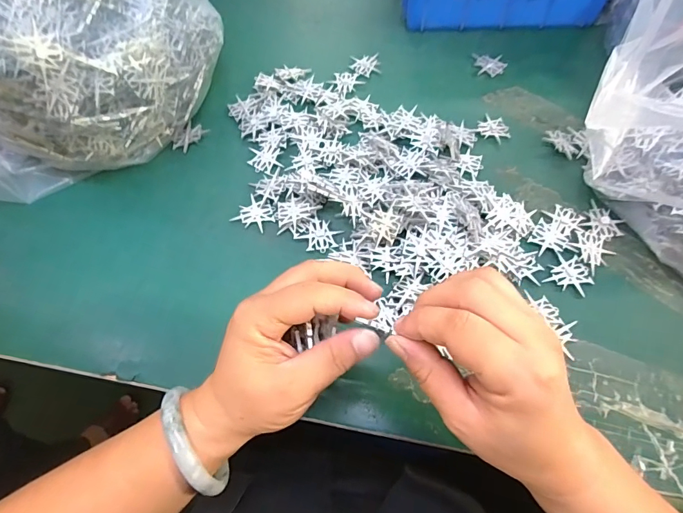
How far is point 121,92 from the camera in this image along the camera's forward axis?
13.66 inches

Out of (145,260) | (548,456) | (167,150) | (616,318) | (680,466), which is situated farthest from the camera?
(167,150)

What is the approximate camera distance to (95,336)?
1.062ft

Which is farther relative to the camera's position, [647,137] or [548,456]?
[647,137]

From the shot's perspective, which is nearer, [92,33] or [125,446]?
[125,446]

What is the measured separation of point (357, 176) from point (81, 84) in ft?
0.770

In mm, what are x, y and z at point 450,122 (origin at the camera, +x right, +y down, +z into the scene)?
(112, -137, 416)

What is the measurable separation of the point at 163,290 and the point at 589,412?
0.344 metres

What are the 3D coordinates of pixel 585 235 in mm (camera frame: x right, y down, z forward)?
(211, -18, 353)

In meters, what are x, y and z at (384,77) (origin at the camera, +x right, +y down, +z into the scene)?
(0.048, -0.199, 0.452)

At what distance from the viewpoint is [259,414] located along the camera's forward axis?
0.723 ft

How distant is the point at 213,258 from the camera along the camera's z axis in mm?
357

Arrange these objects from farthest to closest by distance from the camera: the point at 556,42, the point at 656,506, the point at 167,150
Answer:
1. the point at 556,42
2. the point at 167,150
3. the point at 656,506

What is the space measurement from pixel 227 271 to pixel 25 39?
220 millimetres

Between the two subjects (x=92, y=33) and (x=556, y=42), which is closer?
(x=92, y=33)

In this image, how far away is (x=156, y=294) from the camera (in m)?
0.340

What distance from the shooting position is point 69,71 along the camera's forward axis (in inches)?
12.23

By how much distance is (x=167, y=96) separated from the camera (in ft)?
1.276

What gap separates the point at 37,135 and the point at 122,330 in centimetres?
18.7

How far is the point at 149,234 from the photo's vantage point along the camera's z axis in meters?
0.368

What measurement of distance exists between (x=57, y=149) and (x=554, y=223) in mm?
461

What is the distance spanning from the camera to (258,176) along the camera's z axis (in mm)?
393

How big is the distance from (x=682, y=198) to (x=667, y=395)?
0.156 m
